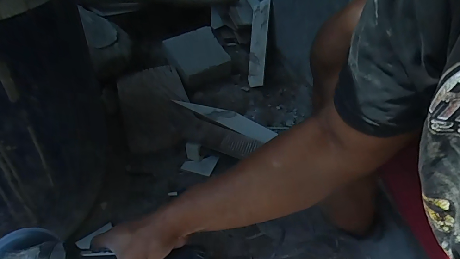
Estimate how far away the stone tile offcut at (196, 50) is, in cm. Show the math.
Endpoints: (168, 57), (216, 39)
Real size ≈ 22.1 cm
Apparent size = √((216 − 168)² + (57 − 39)²) = 51 px
Focal length ≈ 270 px
Distance = focal length × real size / apparent size = 270 × 22.1 / 51 = 117.0 cm
